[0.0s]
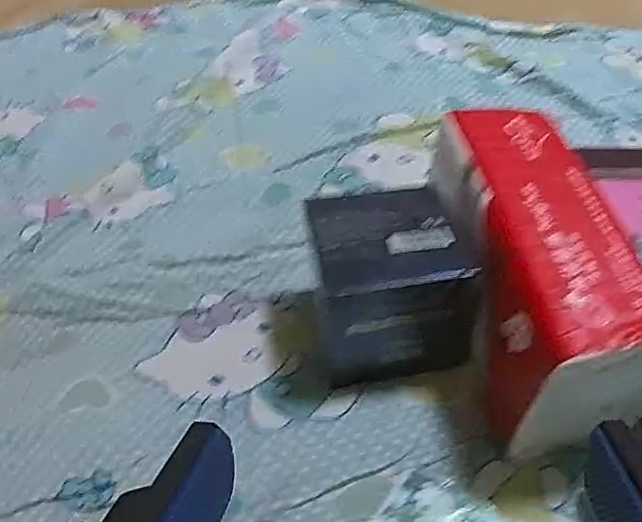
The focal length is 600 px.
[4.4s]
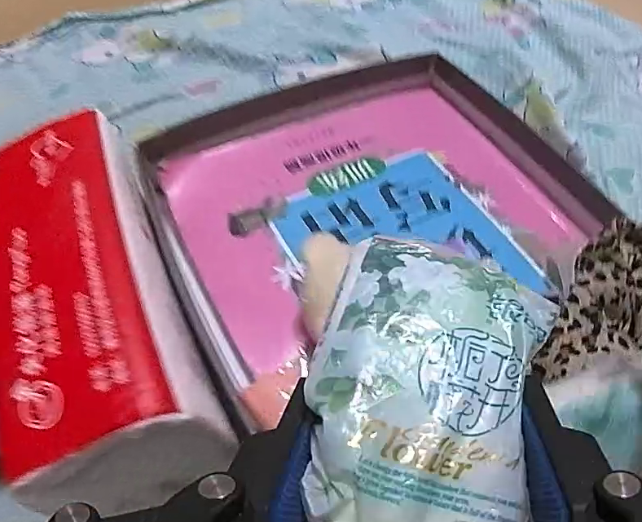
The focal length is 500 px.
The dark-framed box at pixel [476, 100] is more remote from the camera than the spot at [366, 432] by 23.2 cm.
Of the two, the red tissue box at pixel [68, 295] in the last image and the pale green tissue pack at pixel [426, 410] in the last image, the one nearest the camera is the pale green tissue pack.
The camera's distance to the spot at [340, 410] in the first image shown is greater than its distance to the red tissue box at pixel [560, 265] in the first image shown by 4.7 cm.
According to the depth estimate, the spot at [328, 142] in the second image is 31.8 cm from the camera.
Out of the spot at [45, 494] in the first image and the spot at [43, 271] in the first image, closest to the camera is the spot at [45, 494] in the first image.
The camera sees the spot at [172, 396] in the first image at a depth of 29.2 cm.
